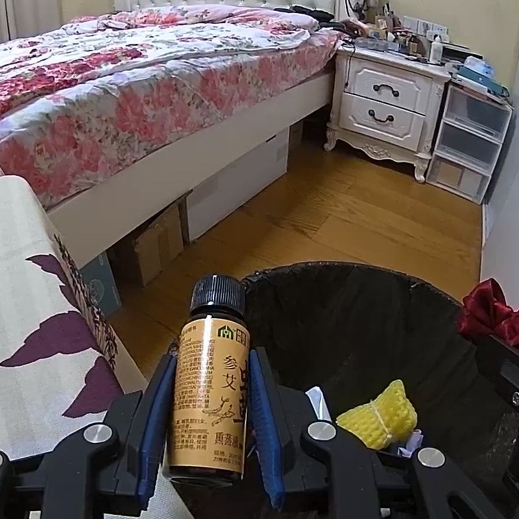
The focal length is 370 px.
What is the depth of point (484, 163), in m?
1.267
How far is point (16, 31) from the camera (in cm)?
212.3
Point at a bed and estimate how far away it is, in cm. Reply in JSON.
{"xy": [112, 94], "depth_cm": 63.2}
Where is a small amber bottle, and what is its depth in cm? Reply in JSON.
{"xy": [210, 396], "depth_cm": 9.9}
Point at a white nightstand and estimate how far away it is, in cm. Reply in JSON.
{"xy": [385, 100], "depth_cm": 136.6}
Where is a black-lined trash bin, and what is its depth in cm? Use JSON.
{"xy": [354, 290], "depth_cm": 29.1}
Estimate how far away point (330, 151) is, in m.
1.695
